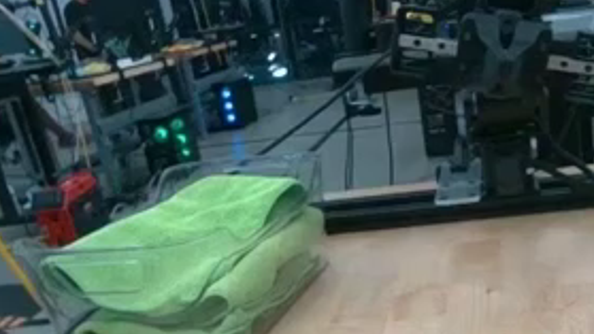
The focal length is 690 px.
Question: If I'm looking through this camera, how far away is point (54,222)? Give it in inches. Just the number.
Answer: 148.9

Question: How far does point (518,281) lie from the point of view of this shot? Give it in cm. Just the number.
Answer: 55.0

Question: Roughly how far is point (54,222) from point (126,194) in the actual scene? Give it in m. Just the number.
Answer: 0.535

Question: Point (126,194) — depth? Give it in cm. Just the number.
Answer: 424.0

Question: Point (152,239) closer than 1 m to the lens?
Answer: yes

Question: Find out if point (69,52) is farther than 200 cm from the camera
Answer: yes

